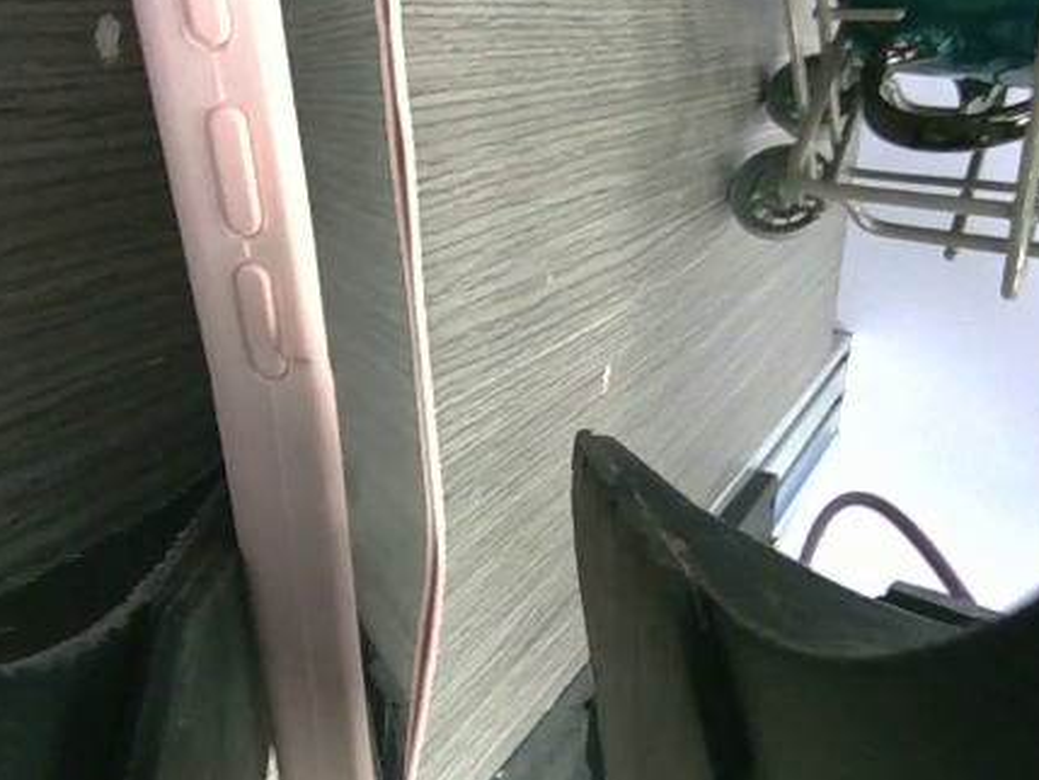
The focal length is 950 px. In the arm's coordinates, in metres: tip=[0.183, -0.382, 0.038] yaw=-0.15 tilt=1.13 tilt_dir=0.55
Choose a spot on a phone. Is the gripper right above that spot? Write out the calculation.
Phone: pixel (272, 311)
Going straight down, the gripper lands at: (312, 428)
Offset right in the picture ≈ -0.052 m
Offset up in the picture ≈ 0.035 m
Picture right, in the arm's axes = (cos(yaw), sin(yaw)) = (cos(-0.15), sin(-0.15)) = (0.989, -0.149)
Picture up, in the arm's axes = (-sin(yaw), cos(yaw)) = (0.149, 0.989)
Move = offset right * picture right + offset up * picture up = -0.052 * (0.989, -0.149) + 0.035 * (0.149, 0.989) = (-0.046, 0.042) m
Target = tip + move = (0.183, -0.382) + (-0.046, 0.042) = (0.137, -0.340) m
Distance to move = sqrt((-0.046)^2 + 0.042^2) = 0.062 m
Lined up (within 0.02 m)? 0.062 >= 0.02, so no
